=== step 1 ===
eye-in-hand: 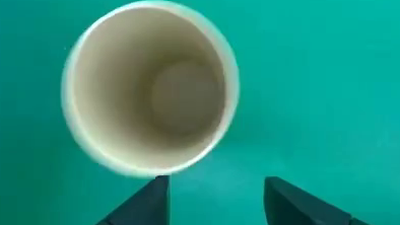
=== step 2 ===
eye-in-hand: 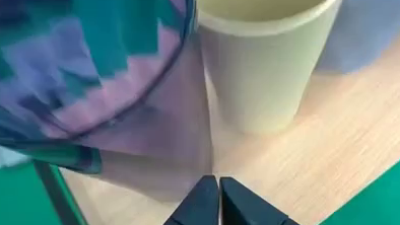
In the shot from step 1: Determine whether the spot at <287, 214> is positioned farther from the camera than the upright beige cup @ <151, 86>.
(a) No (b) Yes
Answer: (a) No
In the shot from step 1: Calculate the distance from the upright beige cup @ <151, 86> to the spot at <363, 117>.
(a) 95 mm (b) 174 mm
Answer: (b) 174 mm
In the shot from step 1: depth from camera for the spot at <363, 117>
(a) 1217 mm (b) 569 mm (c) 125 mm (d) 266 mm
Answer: (d) 266 mm
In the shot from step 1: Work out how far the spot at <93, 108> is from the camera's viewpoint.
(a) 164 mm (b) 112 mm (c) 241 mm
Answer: (a) 164 mm
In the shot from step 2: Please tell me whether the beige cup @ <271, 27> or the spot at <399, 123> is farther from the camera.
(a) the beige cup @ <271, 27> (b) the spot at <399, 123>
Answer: (b) the spot at <399, 123>
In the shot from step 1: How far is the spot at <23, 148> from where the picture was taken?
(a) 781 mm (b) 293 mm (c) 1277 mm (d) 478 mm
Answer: (b) 293 mm
